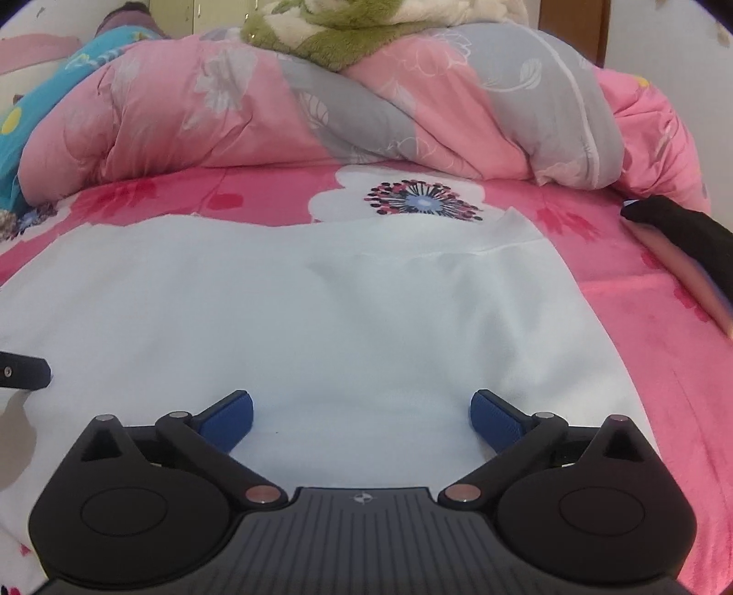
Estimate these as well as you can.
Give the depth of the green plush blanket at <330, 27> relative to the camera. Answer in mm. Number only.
321
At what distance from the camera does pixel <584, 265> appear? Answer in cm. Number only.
30.6
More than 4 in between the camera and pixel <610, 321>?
Yes
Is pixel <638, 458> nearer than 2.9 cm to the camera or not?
No
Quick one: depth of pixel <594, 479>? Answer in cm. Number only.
5.2
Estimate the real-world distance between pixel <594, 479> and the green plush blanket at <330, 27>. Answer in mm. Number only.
488
